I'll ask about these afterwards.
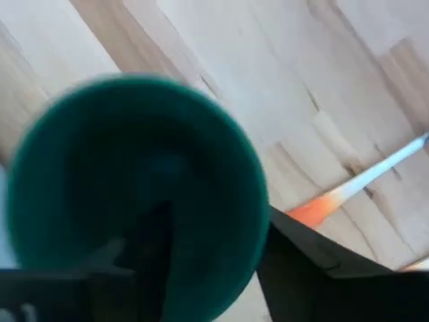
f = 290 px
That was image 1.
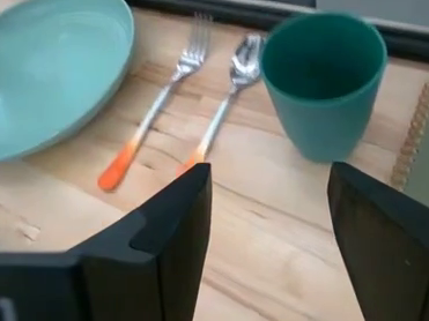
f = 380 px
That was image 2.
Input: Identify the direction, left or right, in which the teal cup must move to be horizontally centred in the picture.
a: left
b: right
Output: a
